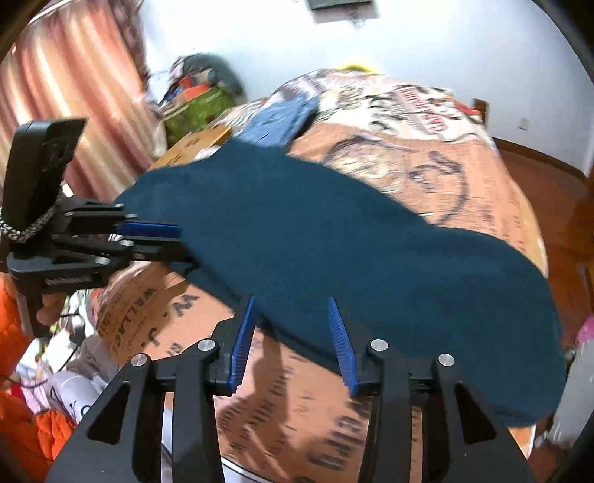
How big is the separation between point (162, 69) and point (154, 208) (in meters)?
2.182

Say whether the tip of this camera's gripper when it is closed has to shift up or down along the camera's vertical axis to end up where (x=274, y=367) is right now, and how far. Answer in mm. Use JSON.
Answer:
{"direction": "down", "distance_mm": 37}

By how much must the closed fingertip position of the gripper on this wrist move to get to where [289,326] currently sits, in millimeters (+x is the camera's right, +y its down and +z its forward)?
(-2, 14, 11)

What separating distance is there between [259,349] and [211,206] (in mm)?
192

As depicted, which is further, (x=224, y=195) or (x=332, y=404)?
(x=224, y=195)

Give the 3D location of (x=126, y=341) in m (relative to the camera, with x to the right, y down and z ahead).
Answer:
(-0.141, 0.082, 0.147)

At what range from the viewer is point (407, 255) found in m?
0.180

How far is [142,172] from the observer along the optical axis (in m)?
1.452

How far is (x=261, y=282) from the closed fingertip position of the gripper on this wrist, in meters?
0.048

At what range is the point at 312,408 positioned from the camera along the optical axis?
0.110m

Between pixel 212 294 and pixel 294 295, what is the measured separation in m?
0.063

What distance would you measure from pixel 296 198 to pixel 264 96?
1726 millimetres

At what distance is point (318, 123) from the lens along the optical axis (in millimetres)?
423

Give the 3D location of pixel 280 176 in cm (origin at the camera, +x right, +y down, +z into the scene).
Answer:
(-1.2, -8.5, 27.3)

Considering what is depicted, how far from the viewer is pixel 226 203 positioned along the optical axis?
0.865ft

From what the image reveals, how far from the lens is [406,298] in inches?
6.14

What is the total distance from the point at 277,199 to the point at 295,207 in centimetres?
2.6

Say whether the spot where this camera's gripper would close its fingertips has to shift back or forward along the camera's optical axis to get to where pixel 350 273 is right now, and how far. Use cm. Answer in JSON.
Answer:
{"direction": "forward", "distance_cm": 4.9}

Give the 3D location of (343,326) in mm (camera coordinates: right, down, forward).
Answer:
(22, 34, 91)

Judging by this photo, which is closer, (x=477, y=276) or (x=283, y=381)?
(x=283, y=381)

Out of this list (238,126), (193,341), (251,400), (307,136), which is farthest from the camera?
(238,126)

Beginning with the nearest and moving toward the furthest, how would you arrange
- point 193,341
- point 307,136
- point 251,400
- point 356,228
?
1. point 251,400
2. point 193,341
3. point 356,228
4. point 307,136

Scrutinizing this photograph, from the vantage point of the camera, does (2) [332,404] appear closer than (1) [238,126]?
Yes

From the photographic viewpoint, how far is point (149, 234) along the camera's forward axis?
0.169 metres

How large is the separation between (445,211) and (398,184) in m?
0.079

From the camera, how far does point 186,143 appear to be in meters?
0.895

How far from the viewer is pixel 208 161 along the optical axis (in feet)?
1.262
